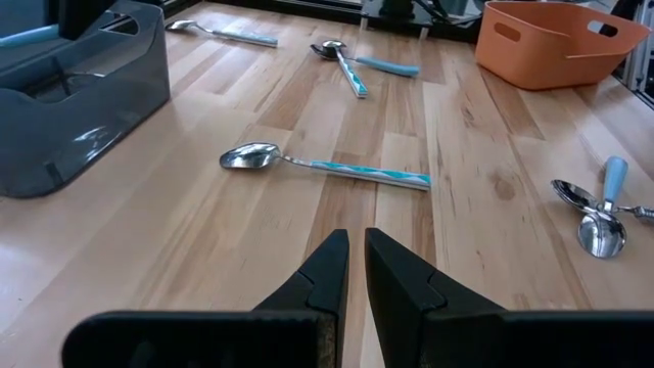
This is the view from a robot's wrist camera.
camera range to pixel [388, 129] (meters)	0.343
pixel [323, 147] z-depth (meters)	0.306
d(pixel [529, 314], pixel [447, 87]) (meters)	0.446
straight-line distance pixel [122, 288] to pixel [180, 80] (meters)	0.270
